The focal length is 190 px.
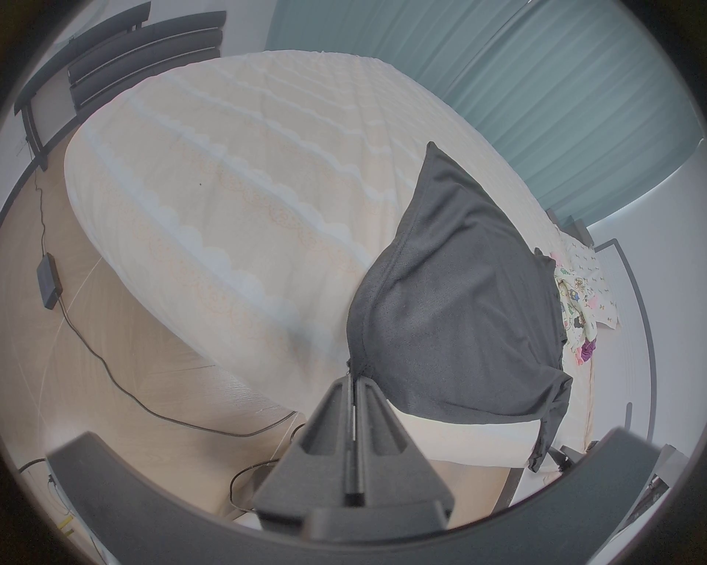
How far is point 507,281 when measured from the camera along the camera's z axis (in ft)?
0.838

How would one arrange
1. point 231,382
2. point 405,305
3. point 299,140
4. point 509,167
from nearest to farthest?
point 405,305 → point 299,140 → point 231,382 → point 509,167

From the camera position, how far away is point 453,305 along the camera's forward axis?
0.557ft

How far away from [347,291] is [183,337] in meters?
0.132

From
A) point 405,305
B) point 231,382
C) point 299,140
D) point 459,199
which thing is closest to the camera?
point 405,305

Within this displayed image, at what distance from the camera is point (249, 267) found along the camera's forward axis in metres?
0.121

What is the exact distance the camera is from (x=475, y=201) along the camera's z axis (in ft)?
0.940

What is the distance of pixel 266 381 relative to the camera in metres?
0.112

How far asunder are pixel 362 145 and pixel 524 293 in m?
0.368

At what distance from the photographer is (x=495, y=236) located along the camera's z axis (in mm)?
284

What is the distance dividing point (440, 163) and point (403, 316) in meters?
0.300

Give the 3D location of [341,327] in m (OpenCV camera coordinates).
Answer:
(-0.008, 0.032, 0.134)

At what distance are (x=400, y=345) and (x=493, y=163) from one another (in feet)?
2.822

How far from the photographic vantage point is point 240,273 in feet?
0.385

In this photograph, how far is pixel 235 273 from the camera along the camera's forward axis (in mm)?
116

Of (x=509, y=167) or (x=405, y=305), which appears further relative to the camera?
(x=509, y=167)

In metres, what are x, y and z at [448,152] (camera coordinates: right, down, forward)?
(0.220, -0.298, 0.356)

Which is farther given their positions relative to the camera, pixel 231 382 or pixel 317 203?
pixel 231 382

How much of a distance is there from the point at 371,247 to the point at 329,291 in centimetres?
5.8

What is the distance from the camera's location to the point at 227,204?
4.95 inches

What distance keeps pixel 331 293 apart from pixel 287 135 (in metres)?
0.181

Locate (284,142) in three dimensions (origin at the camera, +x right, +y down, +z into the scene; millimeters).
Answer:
(-71, -147, 167)

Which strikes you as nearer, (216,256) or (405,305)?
(216,256)
